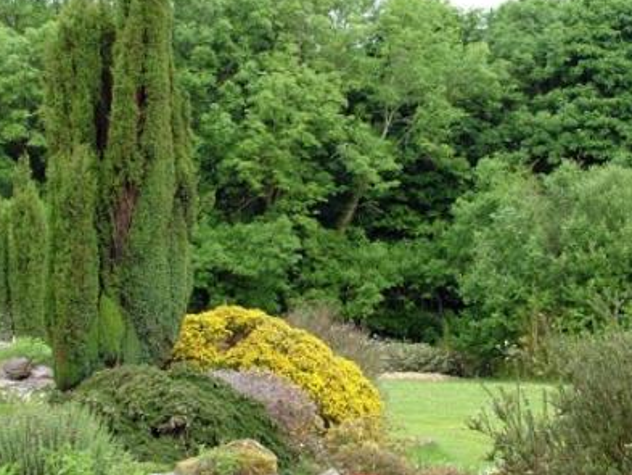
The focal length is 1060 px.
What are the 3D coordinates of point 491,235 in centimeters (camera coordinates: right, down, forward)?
(448, -4, 2693)

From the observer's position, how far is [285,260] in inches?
1106

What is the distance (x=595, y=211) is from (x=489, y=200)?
13.2ft

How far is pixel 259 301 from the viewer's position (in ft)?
96.2

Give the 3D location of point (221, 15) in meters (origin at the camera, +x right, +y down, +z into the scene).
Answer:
(-2.66, -6.23, 29.58)

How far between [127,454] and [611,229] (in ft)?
62.9

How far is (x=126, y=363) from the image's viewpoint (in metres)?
10.3

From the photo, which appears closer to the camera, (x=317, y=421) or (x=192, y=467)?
(x=192, y=467)

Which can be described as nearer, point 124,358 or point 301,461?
point 301,461

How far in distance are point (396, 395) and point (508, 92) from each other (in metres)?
17.3

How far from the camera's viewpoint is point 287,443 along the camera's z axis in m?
8.86

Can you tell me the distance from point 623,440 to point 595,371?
14.1 inches

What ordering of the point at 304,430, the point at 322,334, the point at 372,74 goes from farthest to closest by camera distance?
the point at 372,74 → the point at 322,334 → the point at 304,430

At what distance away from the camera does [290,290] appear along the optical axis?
97.2ft

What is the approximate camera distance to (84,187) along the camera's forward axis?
10135 millimetres

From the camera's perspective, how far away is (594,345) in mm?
5461

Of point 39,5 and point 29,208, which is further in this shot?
point 39,5

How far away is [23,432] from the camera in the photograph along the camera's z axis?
736cm

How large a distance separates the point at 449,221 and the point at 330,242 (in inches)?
154

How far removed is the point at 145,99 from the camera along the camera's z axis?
1071 centimetres

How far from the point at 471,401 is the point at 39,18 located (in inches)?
821

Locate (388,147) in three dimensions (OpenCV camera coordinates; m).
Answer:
(2.08, -2.58, 30.21)

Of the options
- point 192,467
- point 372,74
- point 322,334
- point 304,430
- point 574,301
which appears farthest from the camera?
point 372,74
